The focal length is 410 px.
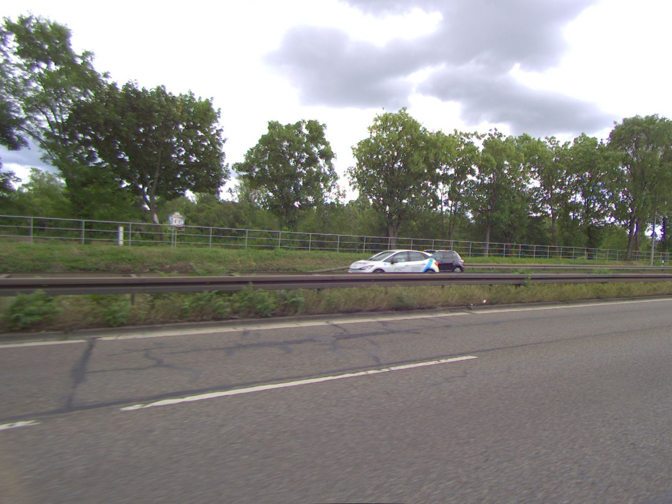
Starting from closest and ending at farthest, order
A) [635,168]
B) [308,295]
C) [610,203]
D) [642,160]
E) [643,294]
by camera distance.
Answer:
1. [308,295]
2. [643,294]
3. [642,160]
4. [635,168]
5. [610,203]

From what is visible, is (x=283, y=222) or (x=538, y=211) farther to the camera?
(x=538, y=211)

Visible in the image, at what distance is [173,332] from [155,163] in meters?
22.0

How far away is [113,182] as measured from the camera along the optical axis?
29271mm

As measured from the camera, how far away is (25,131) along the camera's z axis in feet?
77.7

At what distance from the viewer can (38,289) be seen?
727 centimetres

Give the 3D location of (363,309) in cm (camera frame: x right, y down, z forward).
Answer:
(66, 129, 963)

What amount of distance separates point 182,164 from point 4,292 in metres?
23.7

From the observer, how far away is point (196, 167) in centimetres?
2838

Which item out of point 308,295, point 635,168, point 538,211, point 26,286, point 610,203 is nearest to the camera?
point 26,286

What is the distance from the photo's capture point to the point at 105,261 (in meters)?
19.8

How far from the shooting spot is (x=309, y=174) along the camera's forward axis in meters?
30.4

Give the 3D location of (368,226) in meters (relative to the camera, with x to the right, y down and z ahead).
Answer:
(3.18, -2.37, 40.15)

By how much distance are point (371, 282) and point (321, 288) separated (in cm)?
130

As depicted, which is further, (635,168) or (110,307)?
(635,168)

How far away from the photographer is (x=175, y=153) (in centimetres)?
2735

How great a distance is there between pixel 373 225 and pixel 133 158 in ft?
68.1

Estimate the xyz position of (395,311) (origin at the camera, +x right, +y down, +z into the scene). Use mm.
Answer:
(1454, 1379, 9932)

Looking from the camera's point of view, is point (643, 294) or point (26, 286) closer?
point (26, 286)

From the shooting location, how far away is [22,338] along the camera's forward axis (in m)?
6.74

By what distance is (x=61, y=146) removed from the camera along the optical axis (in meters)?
22.7

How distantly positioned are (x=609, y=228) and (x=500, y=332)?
62997mm

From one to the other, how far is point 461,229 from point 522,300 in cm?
3654
